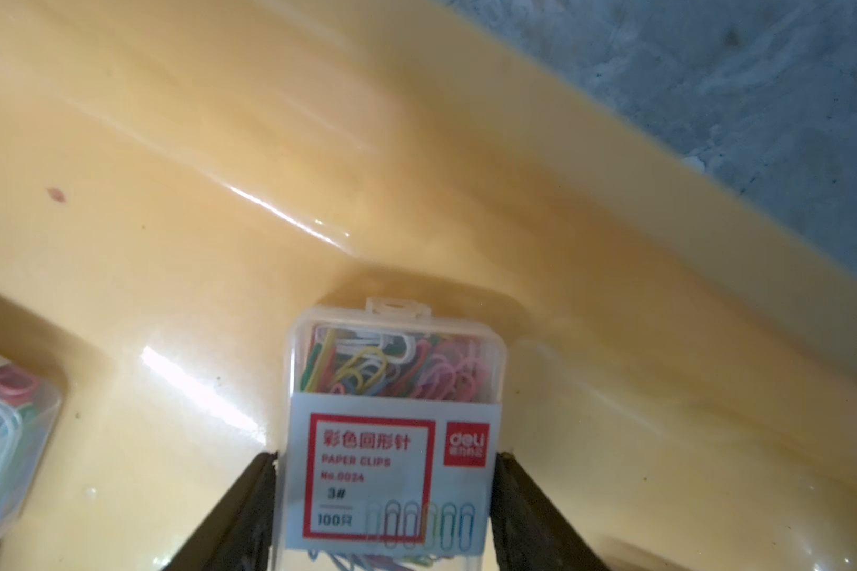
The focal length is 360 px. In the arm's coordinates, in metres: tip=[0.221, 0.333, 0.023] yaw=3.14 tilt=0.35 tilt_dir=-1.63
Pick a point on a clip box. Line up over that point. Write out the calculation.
Clip box: pixel (396, 377)
Going straight down, the gripper lands at: (378, 476)
Offset right in the image ~ 0.004 m
Offset up in the image ~ 0.028 m
Image right, in the arm's axes = (cos(yaw), sin(yaw)) = (cos(3.14), sin(3.14)) = (-1.000, 0.002)
Image up, in the arm's axes = (-sin(yaw), cos(yaw)) = (-0.002, -1.000)
Move = offset right * image right + offset up * image up = 0.004 * (-1.000, 0.002) + 0.028 * (-0.002, -1.000) = (-0.004, -0.028) m
Goal = tip + move = (0.221, 0.333) + (-0.004, -0.028) = (0.217, 0.305) m
Length of the move = sqrt((-0.004)**2 + (-0.028)**2) = 0.028 m
Lined up to begin with (within 0.02 m)? 0.028 >= 0.02, so no
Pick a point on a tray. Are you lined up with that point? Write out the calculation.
Tray: pixel (190, 180)
Going straight down, the gripper lands at: (378, 476)
Offset right in the image ~ -0.051 m
Offset up in the image ~ 0.073 m
Image right, in the arm's axes = (cos(yaw), sin(yaw)) = (cos(3.14), sin(3.14)) = (-1.000, 0.002)
Image up, in the arm's axes = (-sin(yaw), cos(yaw)) = (-0.002, -1.000)
Move = offset right * image right + offset up * image up = -0.051 * (-1.000, 0.002) + 0.073 * (-0.002, -1.000) = (0.051, -0.073) m
Goal = tip + move = (0.221, 0.333) + (0.051, -0.073) = (0.272, 0.260) m
Length of the move = sqrt(0.051**2 + (-0.073)**2) = 0.089 m
Lined up (within 0.02 m)? 0.089 >= 0.02, so no
